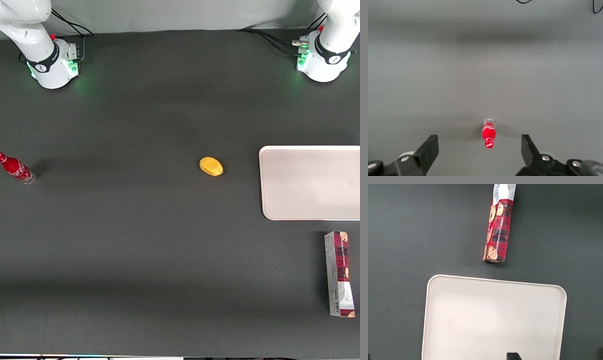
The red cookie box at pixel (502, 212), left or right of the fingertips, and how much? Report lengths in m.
right 0.124
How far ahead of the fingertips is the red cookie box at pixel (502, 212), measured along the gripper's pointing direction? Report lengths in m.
0.396
